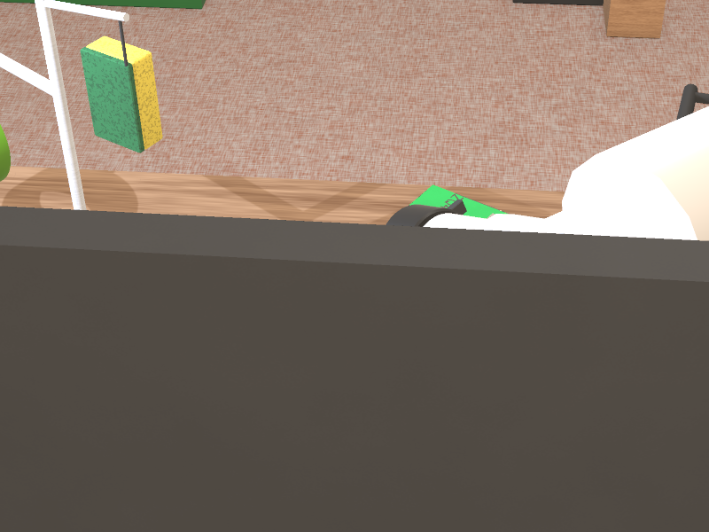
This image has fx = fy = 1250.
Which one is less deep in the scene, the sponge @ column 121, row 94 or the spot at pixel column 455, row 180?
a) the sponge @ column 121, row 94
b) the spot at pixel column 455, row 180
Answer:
a)
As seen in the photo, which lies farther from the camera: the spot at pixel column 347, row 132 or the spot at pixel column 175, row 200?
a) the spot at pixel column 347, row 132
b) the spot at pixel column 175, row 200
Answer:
a)
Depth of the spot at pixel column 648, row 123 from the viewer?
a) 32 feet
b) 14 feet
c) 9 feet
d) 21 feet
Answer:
c)
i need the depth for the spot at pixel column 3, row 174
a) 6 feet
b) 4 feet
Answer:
b)
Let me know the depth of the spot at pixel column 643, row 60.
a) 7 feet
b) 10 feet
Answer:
b)
